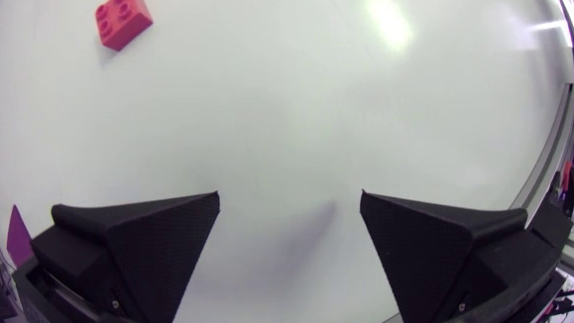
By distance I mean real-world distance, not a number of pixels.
need distance the spot at pixel (x=174, y=115) to the spot at pixel (x=123, y=55)

59 millimeters.

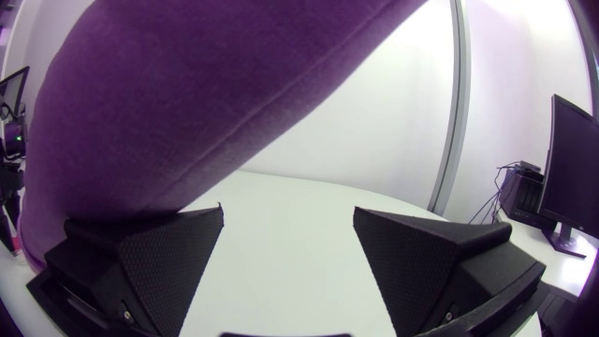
need distance the spot at pixel (x=414, y=86) to the spot at pixel (x=393, y=169)

361 millimeters.

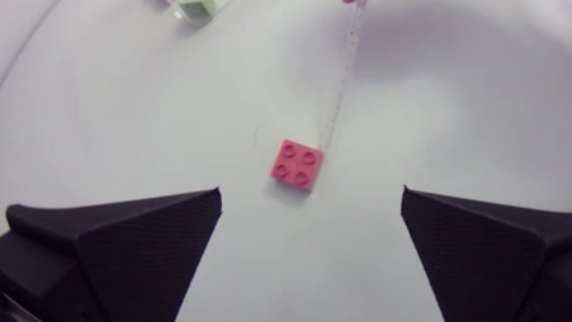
need distance the spot at pixel (x=546, y=62) to the spot at pixel (x=458, y=24)

114 millimeters.

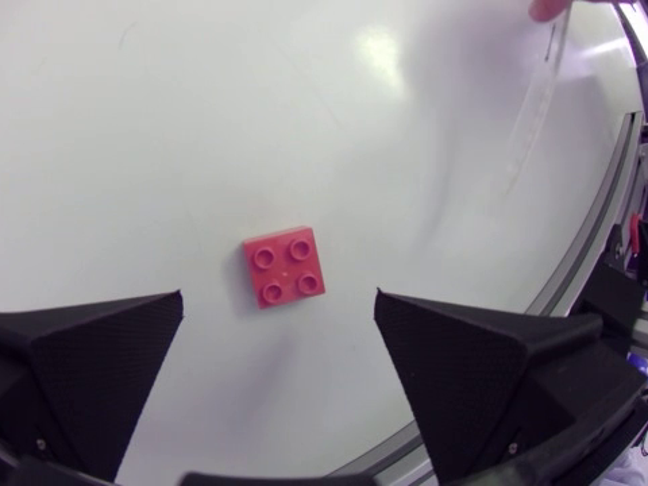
need distance the spot at pixel (x=124, y=289) to the spot at pixel (x=415, y=354)

142 millimeters.

